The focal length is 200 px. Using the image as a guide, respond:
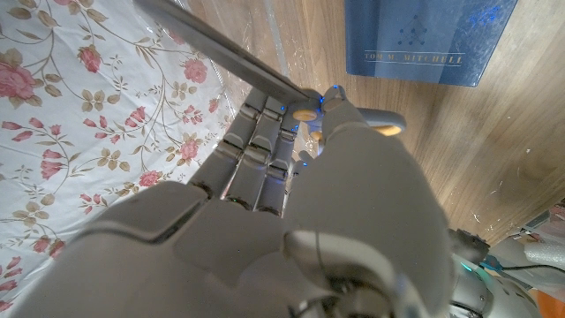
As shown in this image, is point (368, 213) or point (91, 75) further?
point (91, 75)

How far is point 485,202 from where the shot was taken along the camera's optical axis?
347 millimetres

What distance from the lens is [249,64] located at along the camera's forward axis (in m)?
0.12

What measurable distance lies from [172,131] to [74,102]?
0.19 m

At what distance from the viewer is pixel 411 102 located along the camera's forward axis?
308 millimetres

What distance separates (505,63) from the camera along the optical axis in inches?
8.58

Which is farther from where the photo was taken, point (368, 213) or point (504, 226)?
point (504, 226)

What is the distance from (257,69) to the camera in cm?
11.8

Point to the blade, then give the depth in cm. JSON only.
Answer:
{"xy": [221, 49], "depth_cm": 10.8}

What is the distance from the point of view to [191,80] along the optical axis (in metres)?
0.55

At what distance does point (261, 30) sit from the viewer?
0.39 meters

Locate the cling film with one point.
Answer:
[264,53]

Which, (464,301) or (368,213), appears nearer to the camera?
(368,213)

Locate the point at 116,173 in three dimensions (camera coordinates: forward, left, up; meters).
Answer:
(0.487, 0.421, -0.018)

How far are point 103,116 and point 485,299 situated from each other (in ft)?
2.35

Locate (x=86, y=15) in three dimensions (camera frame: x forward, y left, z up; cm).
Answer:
(37.8, 38.5, 26.7)

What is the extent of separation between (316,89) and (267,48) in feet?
0.43

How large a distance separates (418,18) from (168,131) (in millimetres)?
579

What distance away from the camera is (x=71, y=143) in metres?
0.42
